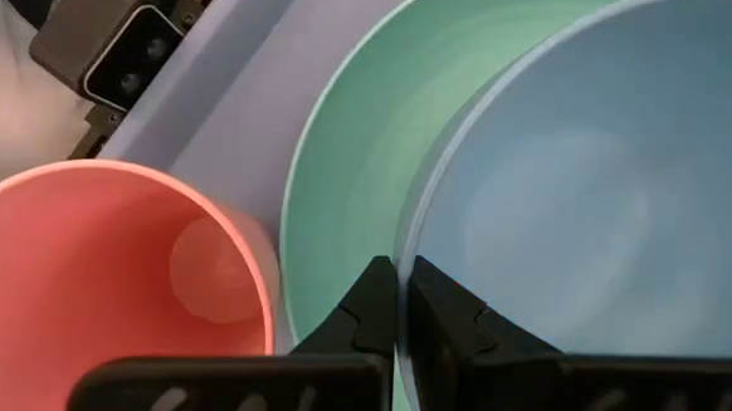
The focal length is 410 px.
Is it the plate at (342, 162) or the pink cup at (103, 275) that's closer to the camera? the pink cup
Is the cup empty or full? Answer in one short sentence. The cup looks empty.
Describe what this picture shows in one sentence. A black gripper holds the rim of a blue bowl over a green dish, with a coral-pink cup to the left and part of a camera device at the top left.
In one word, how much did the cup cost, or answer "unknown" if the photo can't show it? Unknown
